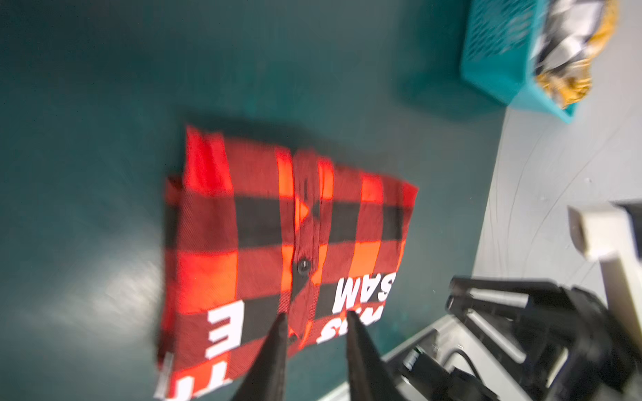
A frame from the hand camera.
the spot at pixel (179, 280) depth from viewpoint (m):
0.162
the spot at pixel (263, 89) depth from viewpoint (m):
0.200
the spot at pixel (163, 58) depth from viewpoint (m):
0.157
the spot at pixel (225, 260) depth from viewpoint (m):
0.173
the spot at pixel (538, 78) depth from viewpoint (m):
0.411
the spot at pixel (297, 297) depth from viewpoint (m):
0.220
